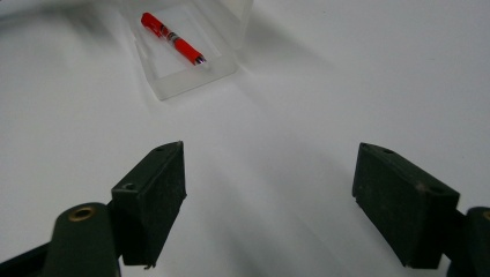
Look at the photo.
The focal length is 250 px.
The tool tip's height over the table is 0.036 meters.
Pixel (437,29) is 0.000 meters above the table.
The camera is 0.131 meters above the table.
